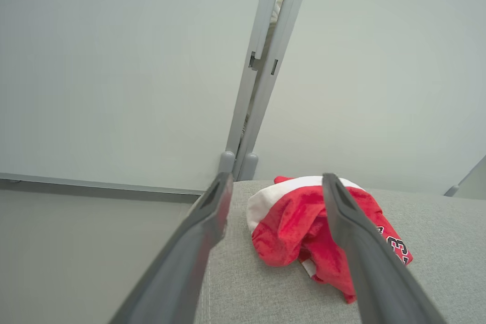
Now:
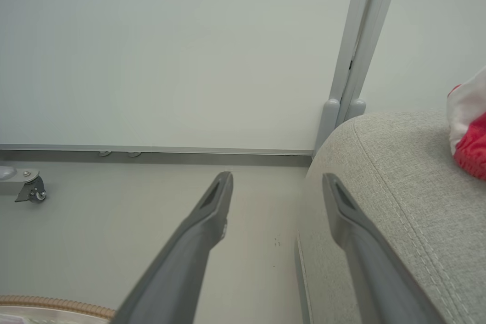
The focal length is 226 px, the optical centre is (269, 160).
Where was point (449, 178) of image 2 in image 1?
[245, 258]
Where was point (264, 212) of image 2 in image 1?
[151, 252]
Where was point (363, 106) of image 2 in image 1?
[256, 159]
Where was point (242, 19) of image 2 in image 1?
[142, 74]
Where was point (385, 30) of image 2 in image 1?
[271, 105]
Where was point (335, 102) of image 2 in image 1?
[231, 154]
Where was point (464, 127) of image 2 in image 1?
[255, 224]
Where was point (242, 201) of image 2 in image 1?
[130, 240]
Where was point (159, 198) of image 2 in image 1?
[33, 234]
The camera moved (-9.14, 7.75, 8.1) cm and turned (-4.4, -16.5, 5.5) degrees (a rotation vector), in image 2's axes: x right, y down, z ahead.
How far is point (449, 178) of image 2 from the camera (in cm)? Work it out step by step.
Same point in image 1: (245, 258)
Lens distortion: small
Corrected for the turn = (245, 258) rotated by (4.4, 16.5, -5.5) degrees = (319, 238)
Shift in x = 319 - 449 = -130 px
Pixels from centre = 319 - 269 = 50 px
Depth = (focal length * move right - pixels from centre * move ahead) / shift = (226 * (-9.14) - 50 * 8.1) / (-130) = (-2065.64 - 405) / (-130) = -2470.64 / (-130) = 19.0 cm
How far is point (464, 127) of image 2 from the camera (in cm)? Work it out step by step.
Same point in image 1: (255, 224)
Lens distortion: too large to triangulate
Estimated depth ≈ 17.6 cm
